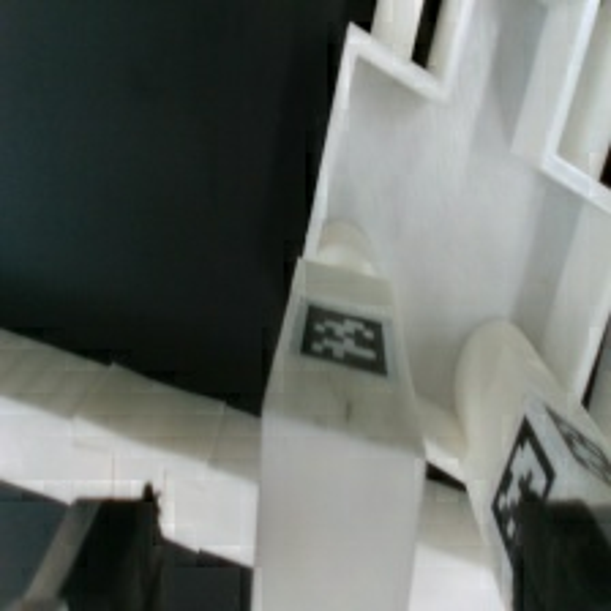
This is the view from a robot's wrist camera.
Comparing how far the white slab at column 451, row 192 and the tagged post at column 342, row 410 are from the camera, the nearer is the tagged post.
Comparing how far the spot at pixel column 413, row 156 and the spot at pixel column 331, row 508 are from the camera, the nearer is the spot at pixel column 331, row 508.
The distance of the tagged post at column 342, row 410 from the white slab at column 451, row 192 is about 4 inches.
The spot at pixel column 519, row 282 lies at roughly 7 inches from the camera.
A string stretched from the spot at pixel column 426, row 282 to the spot at pixel column 467, row 383 would measure 1 inch.
